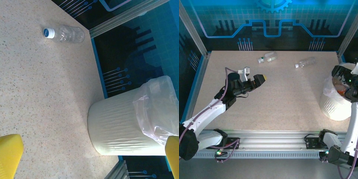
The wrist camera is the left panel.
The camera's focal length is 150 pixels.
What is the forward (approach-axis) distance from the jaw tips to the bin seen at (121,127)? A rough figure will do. 29 centimetres.
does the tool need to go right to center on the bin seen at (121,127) Yes.
